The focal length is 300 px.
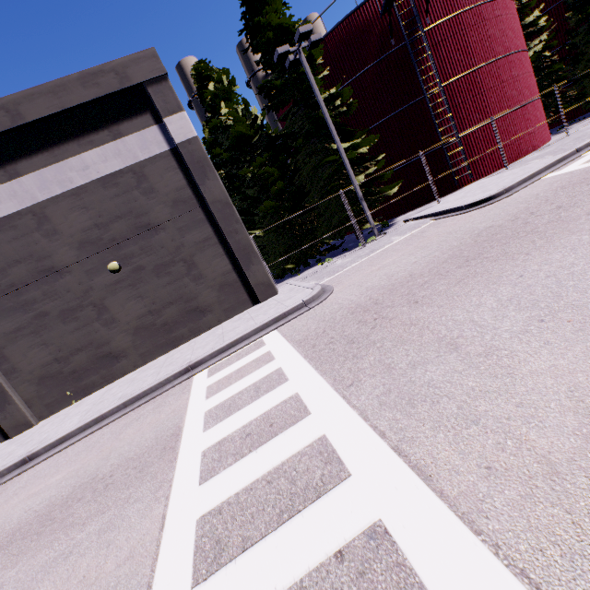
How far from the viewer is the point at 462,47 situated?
56.7 ft

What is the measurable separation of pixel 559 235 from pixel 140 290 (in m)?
13.6

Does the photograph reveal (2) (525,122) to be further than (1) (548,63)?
No

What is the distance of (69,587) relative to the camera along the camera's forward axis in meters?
3.57

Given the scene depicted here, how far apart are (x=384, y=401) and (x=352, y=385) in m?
0.75

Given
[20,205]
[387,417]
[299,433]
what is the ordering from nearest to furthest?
[387,417] < [299,433] < [20,205]

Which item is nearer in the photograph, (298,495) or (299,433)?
(298,495)

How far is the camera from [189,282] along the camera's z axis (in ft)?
42.2

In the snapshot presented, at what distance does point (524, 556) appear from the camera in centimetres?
199

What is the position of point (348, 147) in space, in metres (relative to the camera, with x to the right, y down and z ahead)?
(3.20, -8.77, 17.48)

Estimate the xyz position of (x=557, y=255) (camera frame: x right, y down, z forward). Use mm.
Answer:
(4907, -733, 5520)

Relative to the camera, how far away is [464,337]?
452 cm

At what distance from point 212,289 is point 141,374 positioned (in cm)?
436

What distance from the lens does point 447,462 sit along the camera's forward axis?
9.29ft

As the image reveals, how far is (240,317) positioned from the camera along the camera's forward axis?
12.7 m

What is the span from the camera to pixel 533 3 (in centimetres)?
2208

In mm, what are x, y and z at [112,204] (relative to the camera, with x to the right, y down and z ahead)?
(-7352, -3648, 11852)

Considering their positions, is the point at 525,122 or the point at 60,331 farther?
the point at 525,122

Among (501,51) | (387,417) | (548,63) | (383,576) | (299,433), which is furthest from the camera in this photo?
(548,63)

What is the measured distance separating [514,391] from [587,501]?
1.24 metres

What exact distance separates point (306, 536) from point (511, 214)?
10.5 meters

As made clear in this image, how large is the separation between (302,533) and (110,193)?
523 inches

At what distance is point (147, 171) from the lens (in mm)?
12078
